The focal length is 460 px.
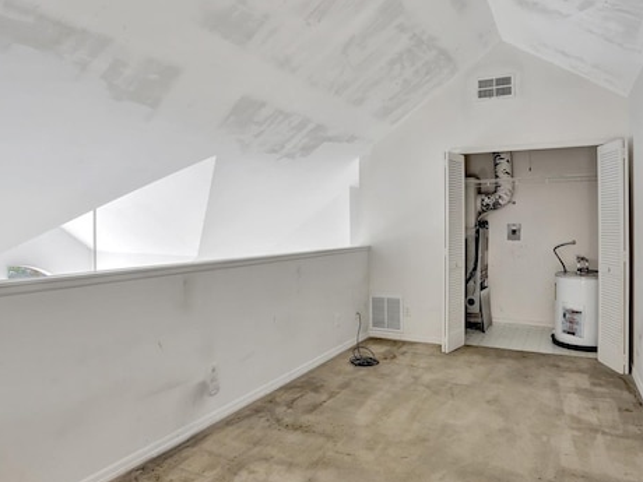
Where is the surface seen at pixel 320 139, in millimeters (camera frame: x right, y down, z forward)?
(1, -1021, 4560)

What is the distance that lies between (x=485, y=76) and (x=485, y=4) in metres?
1.03

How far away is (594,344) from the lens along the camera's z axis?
14.7 ft

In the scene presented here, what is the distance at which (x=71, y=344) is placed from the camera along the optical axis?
2312 millimetres

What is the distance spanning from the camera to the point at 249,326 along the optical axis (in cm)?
345

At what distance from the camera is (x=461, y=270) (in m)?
4.90

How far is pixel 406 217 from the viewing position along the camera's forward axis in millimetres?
5107

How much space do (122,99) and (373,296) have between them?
11.2 ft

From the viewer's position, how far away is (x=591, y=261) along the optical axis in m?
5.12

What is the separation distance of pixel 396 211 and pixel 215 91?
8.69ft

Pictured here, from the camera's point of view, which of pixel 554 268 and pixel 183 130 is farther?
pixel 554 268

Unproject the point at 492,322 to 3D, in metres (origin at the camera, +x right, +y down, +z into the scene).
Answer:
(2.16, 1.01, 5.69)

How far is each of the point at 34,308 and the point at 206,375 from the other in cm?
119

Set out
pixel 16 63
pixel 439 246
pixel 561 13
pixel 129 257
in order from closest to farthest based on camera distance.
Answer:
pixel 16 63
pixel 561 13
pixel 439 246
pixel 129 257

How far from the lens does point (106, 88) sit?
2.66 meters

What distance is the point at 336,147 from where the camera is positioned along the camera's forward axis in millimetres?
4898

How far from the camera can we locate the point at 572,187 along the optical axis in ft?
17.1

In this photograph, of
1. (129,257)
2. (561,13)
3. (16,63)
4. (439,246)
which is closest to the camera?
(16,63)

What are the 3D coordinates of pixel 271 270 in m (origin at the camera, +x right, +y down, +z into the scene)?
(-0.38, 0.23, 3.69)

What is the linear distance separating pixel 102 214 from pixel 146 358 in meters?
3.94

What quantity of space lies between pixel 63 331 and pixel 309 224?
4590mm

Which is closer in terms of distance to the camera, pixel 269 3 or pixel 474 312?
pixel 269 3

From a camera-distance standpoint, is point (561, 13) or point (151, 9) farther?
point (561, 13)
